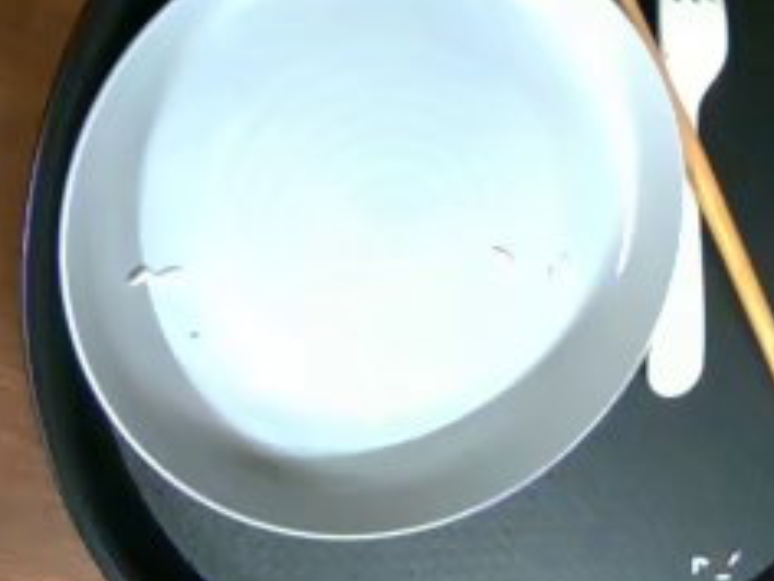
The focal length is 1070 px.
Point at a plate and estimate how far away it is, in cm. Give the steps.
Position in the image: (372, 198)
Endpoints: (63, 223), (677, 223)
Span in pixels = 677 - 63 = 614 px
True span: about 18.5 cm
Depth = focal length * true span / span in pixels = 1070 * 18.5 / 614 = 32.2 cm
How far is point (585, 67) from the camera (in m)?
0.34
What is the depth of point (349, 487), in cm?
33.8
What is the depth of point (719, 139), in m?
0.37
